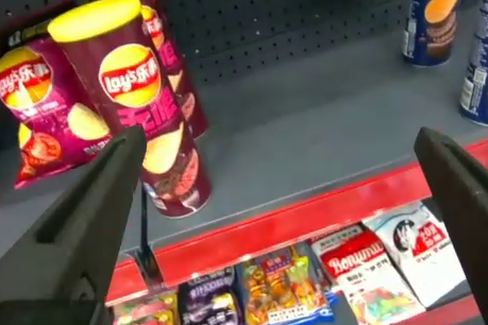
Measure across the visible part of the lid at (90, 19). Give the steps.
True size ≈ 6.8 cm
Edges: (50, 33), (140, 3)
Size in the image = √((140 − 50)² + (33 − 3)²) = 95 px
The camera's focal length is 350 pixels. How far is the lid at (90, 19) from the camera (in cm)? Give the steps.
Depth = focal length × true size ÷ size in the image = 350 × 6.8 ÷ 95 = 25.1 cm
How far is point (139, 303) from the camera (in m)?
0.721
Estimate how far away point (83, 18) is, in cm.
24.7
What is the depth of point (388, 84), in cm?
47.3
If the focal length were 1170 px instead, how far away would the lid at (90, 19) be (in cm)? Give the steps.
Depth = focal length × true size ÷ size in the image = 1170 × 6.8 ÷ 95 = 83.7 cm
